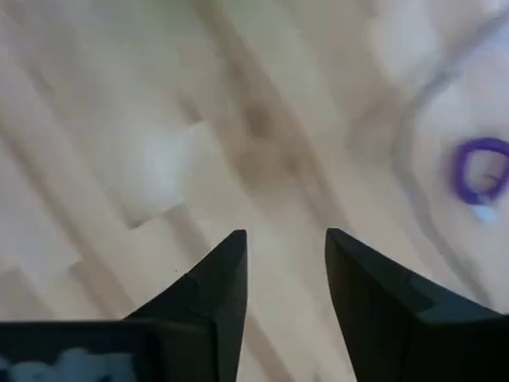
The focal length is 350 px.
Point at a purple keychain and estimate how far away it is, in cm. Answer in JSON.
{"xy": [481, 200], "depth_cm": 26.7}
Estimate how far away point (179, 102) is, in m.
0.25
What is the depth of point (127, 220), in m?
0.26
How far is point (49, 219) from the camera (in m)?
0.25
